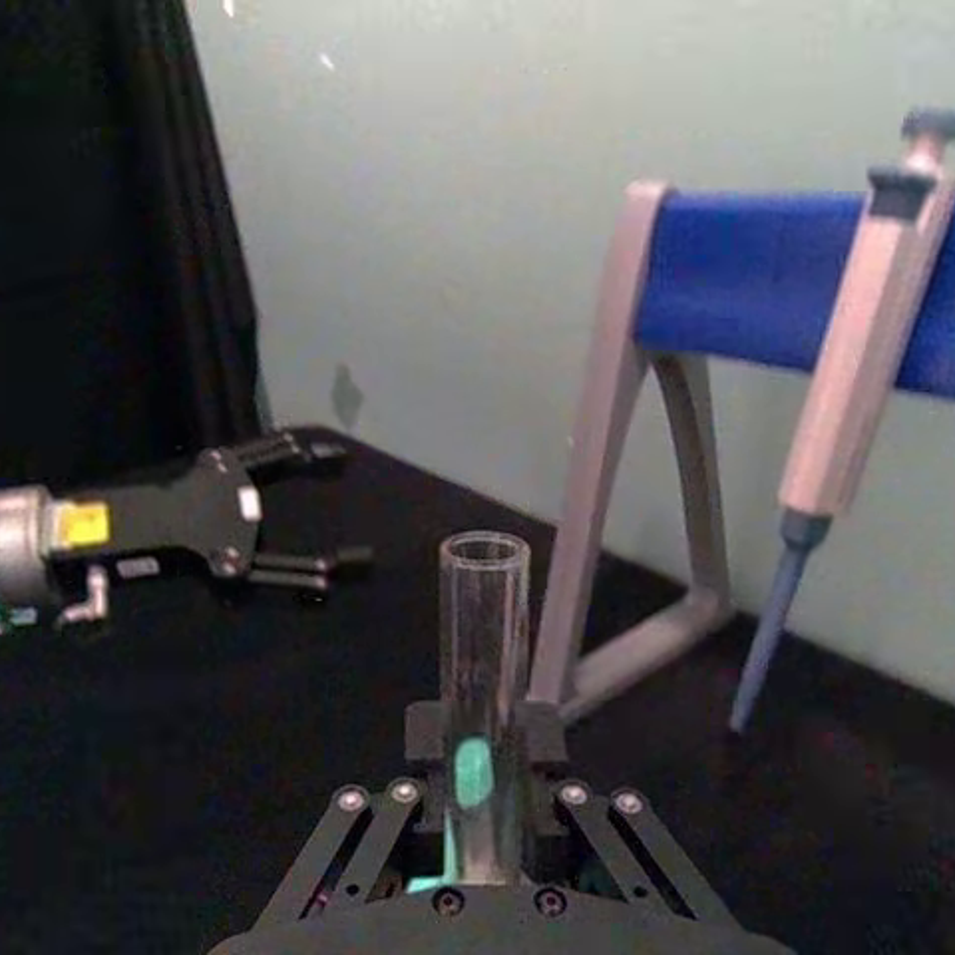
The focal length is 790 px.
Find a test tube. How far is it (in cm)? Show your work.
Position in the image: (494, 810)
Opposite edges: (444, 708), (516, 708)
Size in pixels = 516 - 444 = 72 px
Physical size ~ 1.3 cm
Depth = focal length * physical size / size in pixels = 790 * 1.3 / 72 = 14.3 cm
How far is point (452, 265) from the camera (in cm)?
65.2
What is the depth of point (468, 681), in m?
0.139
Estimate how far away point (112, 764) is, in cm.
41.3
